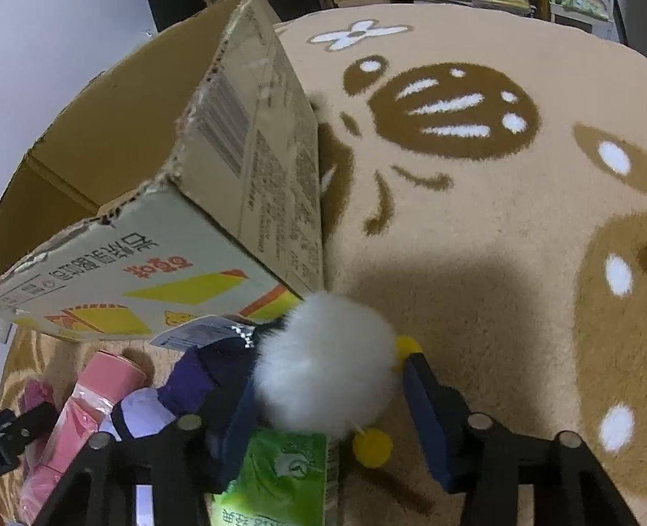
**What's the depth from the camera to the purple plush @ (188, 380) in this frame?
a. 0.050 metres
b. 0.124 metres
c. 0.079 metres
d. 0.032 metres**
b

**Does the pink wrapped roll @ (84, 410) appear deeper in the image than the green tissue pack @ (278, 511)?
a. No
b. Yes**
b

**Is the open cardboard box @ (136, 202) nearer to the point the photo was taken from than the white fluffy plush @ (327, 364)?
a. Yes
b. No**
a

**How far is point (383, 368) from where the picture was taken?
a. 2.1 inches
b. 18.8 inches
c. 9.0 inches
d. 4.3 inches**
d

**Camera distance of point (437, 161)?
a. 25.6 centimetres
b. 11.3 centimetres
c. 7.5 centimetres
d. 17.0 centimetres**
d

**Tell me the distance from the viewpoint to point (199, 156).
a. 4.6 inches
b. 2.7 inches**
b

